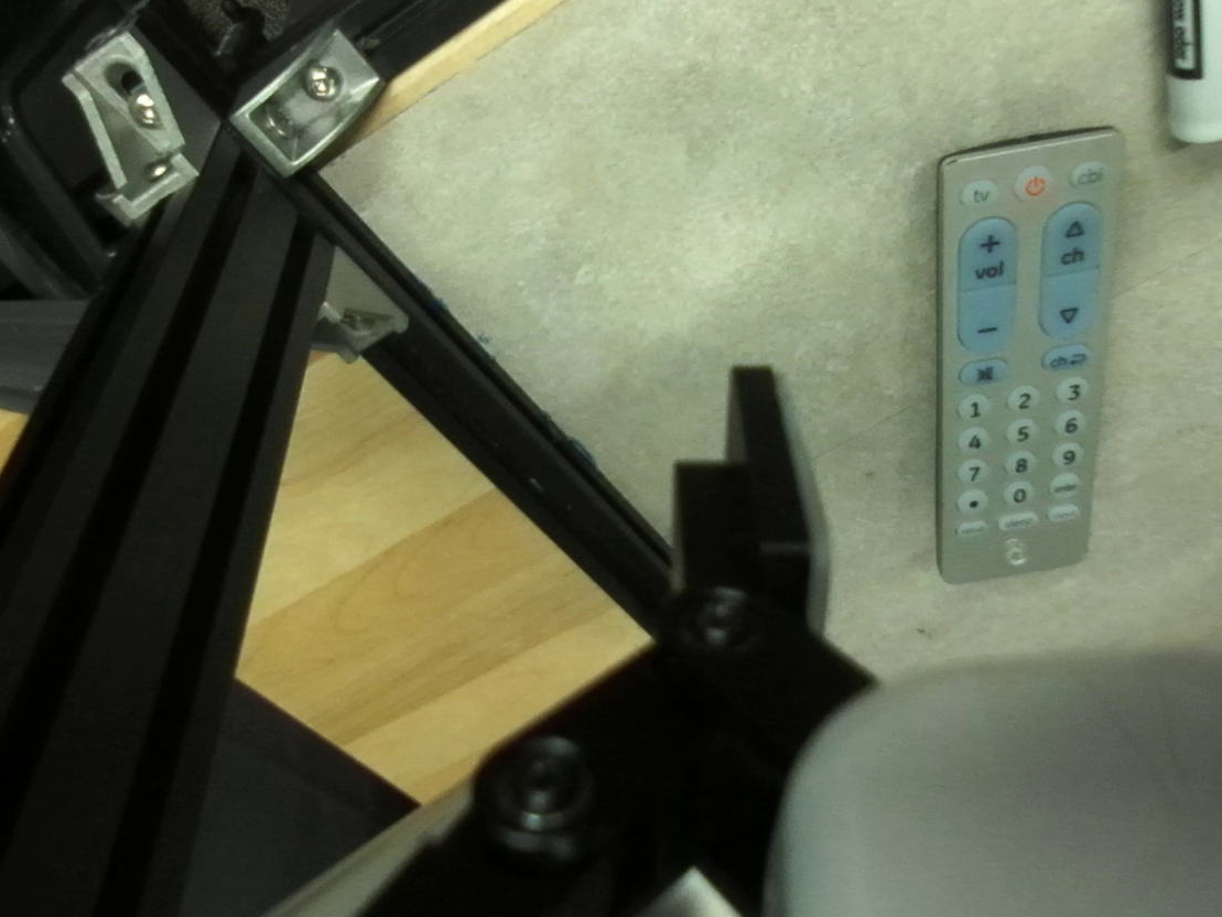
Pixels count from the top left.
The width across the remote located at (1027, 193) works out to 4.8 centimetres.
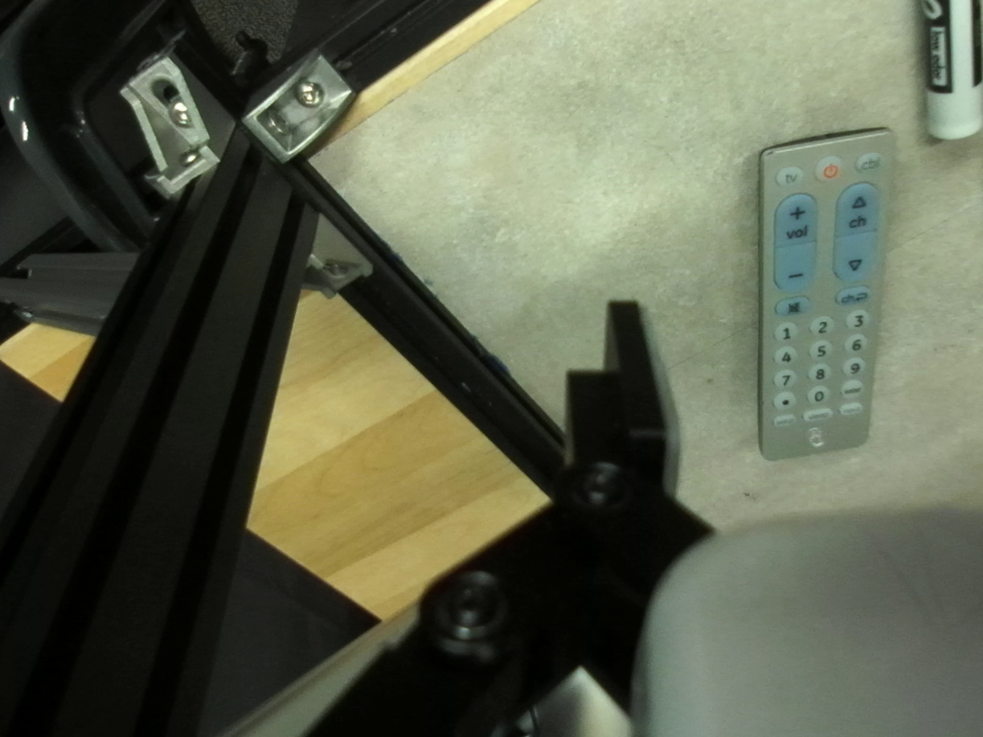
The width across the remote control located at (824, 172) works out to 4.8 centimetres.
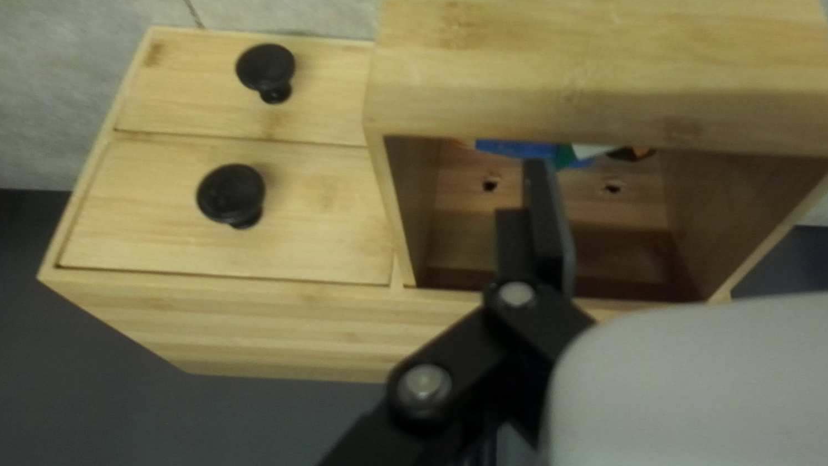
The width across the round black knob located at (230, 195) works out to 3.0 centimetres.
